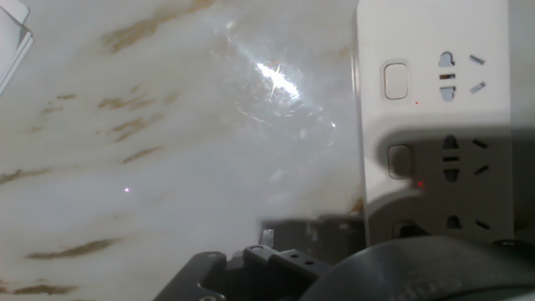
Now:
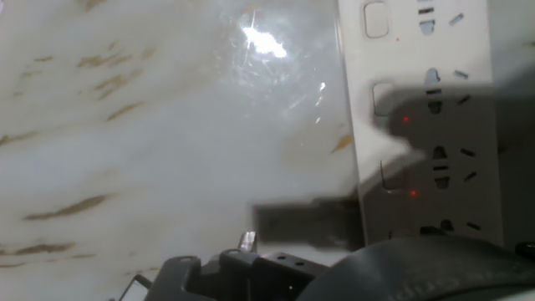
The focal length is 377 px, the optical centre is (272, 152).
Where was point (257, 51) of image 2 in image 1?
[279, 105]
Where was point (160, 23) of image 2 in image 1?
[184, 72]
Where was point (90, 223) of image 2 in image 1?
[94, 266]
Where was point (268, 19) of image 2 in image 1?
[291, 74]
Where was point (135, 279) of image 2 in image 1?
out of view
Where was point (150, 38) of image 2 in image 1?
[173, 85]
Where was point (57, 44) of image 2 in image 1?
[80, 86]
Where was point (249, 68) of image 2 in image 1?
[269, 121]
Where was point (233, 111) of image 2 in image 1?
[249, 161]
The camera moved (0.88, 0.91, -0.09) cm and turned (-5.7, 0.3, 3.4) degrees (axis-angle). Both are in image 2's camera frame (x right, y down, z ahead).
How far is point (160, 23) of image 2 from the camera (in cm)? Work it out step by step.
Same point in image 1: (184, 72)
Lens distortion: small
Without the rotation = (184, 72) rotated by (5.7, -0.3, -3.4) degrees = (174, 37)
Disparity in x = 174 - 160 = 14 px
Pixels from centre = 174 - 272 = -98 px
Depth = (focal length * move right - pixels from centre * move ahead) / disparity = (377 * 0.88 - (-98) * (-0.09)) / 14 = (331.76 - 8.82) / 14 = 322.94 / 14 = 23.1 cm
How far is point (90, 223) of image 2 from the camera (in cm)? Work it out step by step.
Same point in image 1: (94, 266)
Lens distortion: small
Without the rotation = (94, 266) rotated by (5.7, -0.3, -3.4) degrees = (102, 236)
Disparity in y = 236 - 223 = 13 px
Pixels from centre = 236 - 152 = 84 px
Depth = (focal length * move down - pixels from centre * move ahead) / disparity = (377 * 0.91 - 84 * (-0.09)) / 13 = (343.07 - (-7.56)) / 13 = 350.63 / 13 = 27.0 cm
